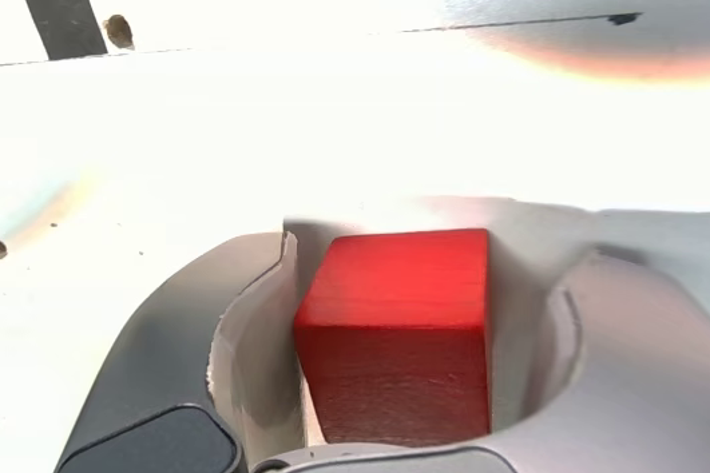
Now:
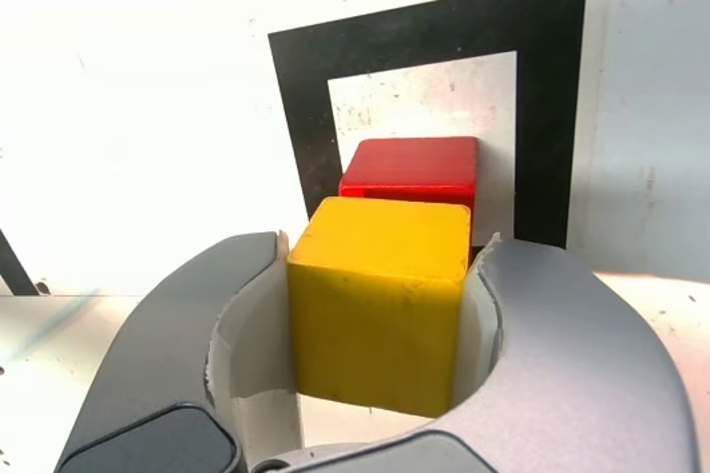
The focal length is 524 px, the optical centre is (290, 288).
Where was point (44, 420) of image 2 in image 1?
[67, 351]
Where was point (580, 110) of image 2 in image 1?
out of view
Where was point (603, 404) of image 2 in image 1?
moved
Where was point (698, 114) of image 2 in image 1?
out of view
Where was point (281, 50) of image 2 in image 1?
out of view
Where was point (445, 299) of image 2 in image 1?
moved
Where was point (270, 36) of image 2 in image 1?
out of view
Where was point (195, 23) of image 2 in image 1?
out of view
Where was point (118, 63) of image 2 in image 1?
out of view
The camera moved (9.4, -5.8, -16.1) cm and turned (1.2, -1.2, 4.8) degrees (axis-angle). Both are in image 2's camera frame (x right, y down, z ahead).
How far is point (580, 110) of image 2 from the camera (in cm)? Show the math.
Same point in image 1: out of view, so can't triangulate
Depth ≈ 16.6 cm
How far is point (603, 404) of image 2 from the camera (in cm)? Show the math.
Same point in image 1: it moved, so can't triangulate
Depth ≈ 6.5 cm
